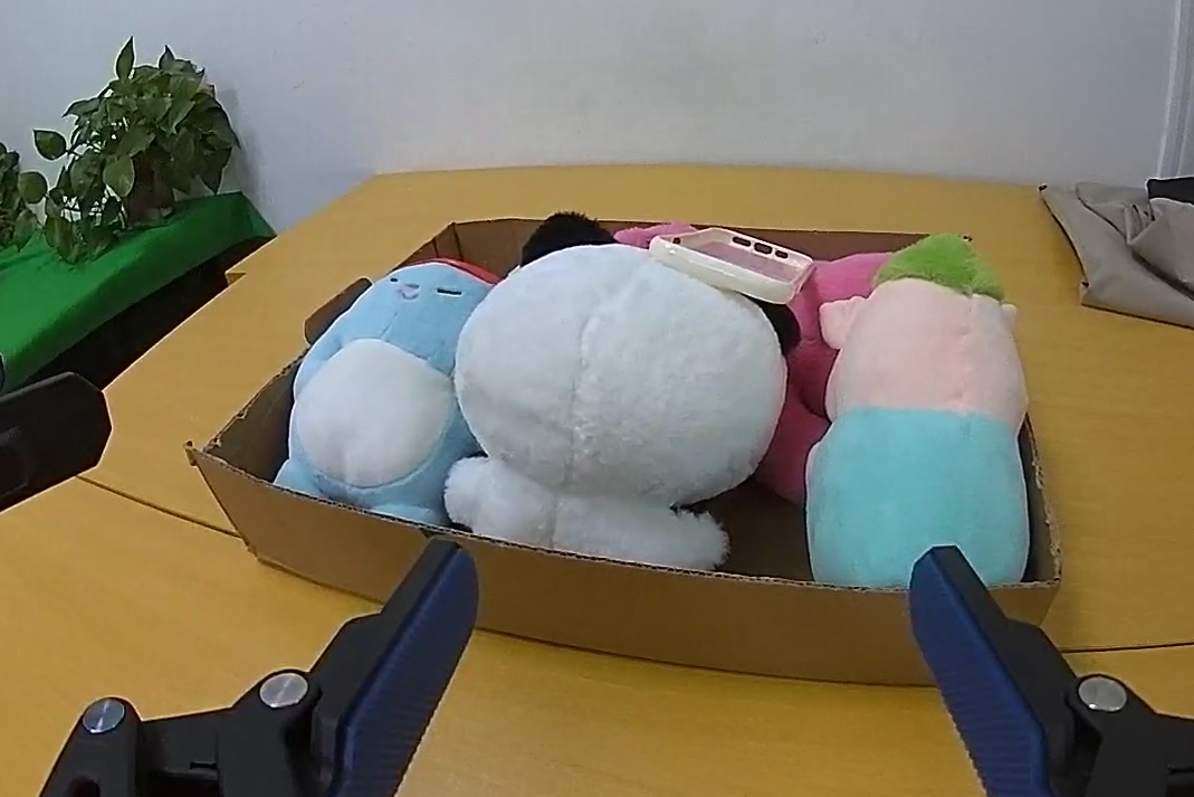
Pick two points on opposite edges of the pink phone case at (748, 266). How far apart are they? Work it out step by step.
Actual size ≈ 7.9 cm
Edges: (655, 236), (803, 284)
Apparent size = √((803 - 655)² + (284 - 236)²) = 156 px
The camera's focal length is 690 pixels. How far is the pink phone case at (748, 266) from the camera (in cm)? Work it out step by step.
Depth = focal length · actual size / apparent size = 690 · 7.9 / 156 = 34.9 cm
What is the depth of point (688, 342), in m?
0.30
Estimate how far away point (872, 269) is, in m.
0.42
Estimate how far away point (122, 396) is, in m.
0.53
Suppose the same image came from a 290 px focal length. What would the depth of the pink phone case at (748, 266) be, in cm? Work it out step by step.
Depth = focal length · actual size / apparent size = 290 · 7.9 / 156 = 14.7 cm
